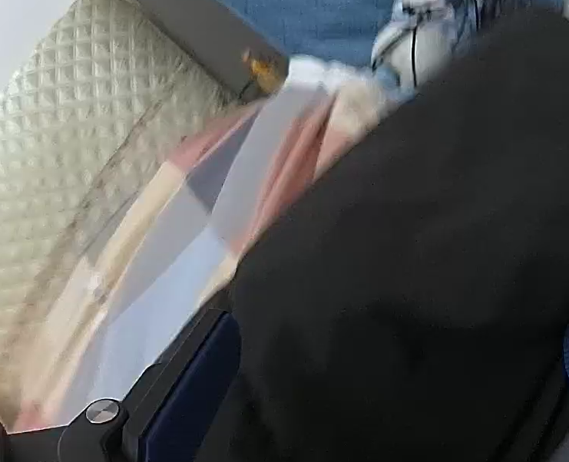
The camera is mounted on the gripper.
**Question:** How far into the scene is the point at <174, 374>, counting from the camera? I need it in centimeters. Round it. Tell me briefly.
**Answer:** The range from the camera to the point at <174, 374> is 9 centimeters.

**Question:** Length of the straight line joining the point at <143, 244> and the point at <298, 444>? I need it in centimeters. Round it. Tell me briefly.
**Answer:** The distance from the point at <143, 244> to the point at <298, 444> is 54 centimeters.

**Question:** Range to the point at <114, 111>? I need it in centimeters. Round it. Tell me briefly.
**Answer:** In this image, the depth of the point at <114, 111> is roughly 104 centimeters.

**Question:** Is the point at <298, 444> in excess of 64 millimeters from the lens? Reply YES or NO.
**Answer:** YES

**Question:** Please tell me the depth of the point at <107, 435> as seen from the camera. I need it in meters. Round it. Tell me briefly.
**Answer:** The distance from the camera to the point at <107, 435> is 0.08 meters.

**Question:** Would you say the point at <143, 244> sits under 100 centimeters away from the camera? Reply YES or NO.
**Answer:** YES

